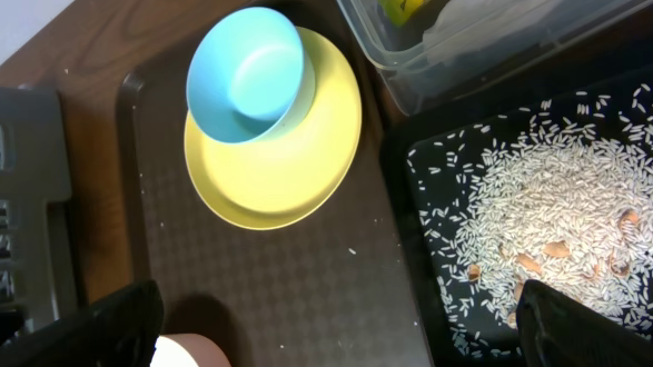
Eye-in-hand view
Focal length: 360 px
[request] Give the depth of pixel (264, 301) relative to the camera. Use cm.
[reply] 32.7 cm
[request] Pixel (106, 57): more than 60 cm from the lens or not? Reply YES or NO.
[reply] NO
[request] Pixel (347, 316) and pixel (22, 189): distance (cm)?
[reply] 39.2 cm
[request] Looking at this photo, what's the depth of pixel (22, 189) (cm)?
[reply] 41.2 cm
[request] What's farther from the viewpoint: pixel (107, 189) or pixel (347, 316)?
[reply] pixel (107, 189)
